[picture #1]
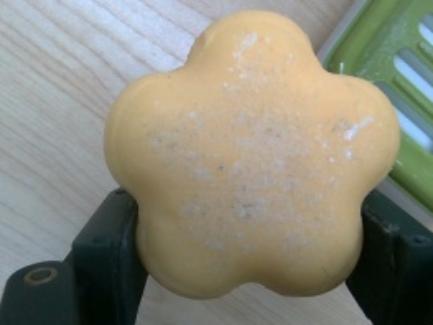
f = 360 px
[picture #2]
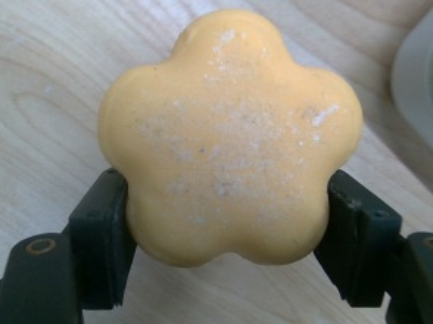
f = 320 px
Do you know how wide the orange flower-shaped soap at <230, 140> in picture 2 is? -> 0.060 metres
